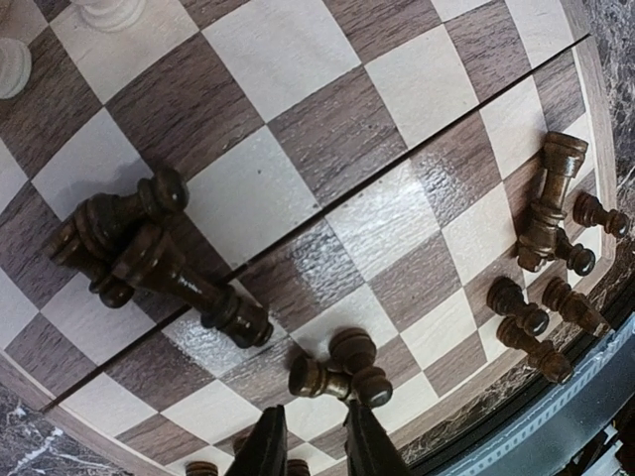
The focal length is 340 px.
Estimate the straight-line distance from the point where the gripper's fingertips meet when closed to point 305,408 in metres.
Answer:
0.037

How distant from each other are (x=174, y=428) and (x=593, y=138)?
22.1 cm

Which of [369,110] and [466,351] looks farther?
[466,351]

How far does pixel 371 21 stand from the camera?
0.078 meters

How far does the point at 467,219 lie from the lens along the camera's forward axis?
11.0 cm

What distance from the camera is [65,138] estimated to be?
0.231 ft

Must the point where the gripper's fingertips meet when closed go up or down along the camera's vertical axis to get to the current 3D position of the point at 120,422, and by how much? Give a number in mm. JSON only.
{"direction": "down", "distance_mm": 19}

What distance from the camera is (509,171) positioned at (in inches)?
4.19

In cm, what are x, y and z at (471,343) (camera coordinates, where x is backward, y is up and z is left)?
(-13.7, -4.7, -7.4)

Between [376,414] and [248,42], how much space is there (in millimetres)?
151

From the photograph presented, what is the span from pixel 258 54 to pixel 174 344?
0.089m

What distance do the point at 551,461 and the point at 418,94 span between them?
1.981 feet

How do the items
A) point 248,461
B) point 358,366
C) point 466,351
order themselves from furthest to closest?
point 466,351 → point 358,366 → point 248,461

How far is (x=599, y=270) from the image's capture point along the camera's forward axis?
15.2cm

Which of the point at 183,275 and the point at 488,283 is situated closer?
the point at 183,275

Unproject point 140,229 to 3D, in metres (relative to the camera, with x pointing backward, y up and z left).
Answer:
(-0.072, 0.002, 0.039)

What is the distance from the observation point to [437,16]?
0.080 m

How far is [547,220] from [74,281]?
16.0 cm

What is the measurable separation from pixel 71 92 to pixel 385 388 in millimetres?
125

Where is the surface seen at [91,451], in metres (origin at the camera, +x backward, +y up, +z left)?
(-0.145, -0.125, 0.128)

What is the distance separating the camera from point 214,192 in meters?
0.086

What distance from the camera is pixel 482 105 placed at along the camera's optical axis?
9.5 centimetres

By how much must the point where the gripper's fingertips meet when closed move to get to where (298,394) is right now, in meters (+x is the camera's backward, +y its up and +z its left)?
(-0.013, 0.003, 0.006)

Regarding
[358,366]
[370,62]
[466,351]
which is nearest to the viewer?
[370,62]

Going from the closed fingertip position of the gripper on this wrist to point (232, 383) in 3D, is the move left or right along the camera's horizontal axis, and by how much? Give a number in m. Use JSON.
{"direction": "left", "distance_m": 0.030}

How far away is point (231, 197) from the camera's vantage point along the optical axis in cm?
8.8

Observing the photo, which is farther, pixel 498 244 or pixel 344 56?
pixel 498 244
